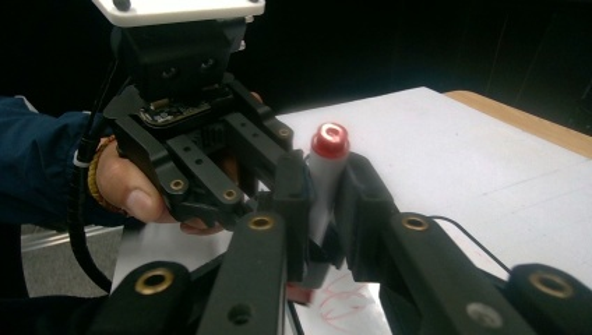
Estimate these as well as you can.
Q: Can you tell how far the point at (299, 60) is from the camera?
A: It's about 1236 millimeters away.
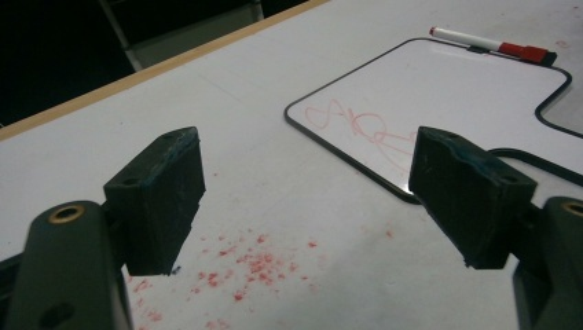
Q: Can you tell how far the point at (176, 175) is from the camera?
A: It's about 89 millimeters away.
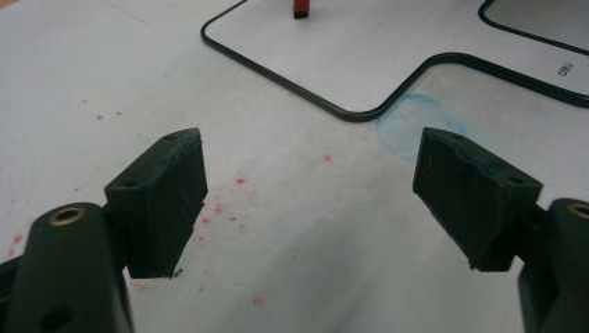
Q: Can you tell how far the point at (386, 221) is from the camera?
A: It's about 133 millimeters away.
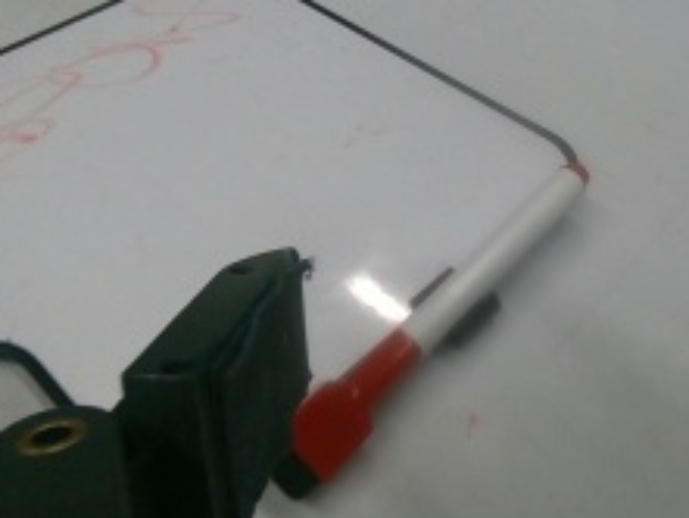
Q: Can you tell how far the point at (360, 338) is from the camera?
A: It's about 179 millimeters away.
